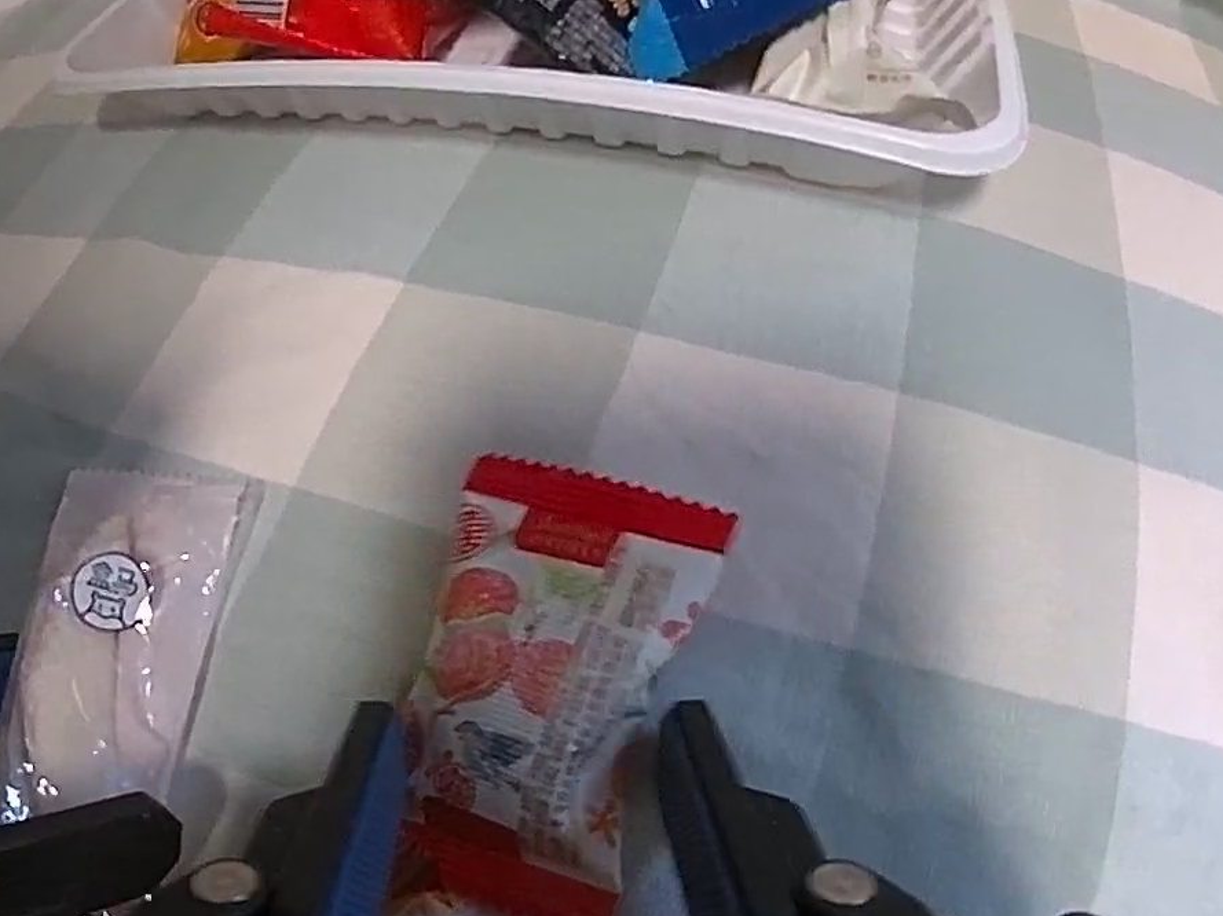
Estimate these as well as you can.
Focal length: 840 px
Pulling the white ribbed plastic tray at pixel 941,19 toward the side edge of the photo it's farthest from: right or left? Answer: Left
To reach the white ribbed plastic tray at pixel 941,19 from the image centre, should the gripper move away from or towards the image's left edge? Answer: Away from
